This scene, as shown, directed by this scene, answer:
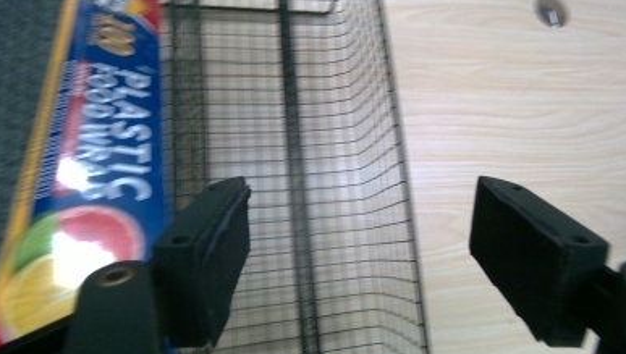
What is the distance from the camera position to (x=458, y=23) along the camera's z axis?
1.331ft

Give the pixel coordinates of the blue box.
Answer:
(86, 185)

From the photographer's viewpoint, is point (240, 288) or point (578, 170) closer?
point (240, 288)

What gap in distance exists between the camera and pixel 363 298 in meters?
0.323

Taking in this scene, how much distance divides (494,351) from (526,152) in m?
0.215

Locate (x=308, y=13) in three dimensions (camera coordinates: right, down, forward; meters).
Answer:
(-0.005, -0.173, 0.371)

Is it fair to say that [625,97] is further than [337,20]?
Yes

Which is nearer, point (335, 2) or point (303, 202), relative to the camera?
point (303, 202)

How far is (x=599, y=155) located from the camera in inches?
15.90

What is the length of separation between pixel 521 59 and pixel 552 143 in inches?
4.24

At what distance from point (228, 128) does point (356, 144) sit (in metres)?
0.125

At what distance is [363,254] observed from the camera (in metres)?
0.332

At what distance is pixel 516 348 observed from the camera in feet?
1.106

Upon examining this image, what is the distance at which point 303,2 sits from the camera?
0.372 m

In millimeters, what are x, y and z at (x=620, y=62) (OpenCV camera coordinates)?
(401, -150, 441)

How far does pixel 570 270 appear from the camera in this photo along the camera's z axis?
67 mm

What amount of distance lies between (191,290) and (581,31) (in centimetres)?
56.5

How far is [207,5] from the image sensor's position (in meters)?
0.352
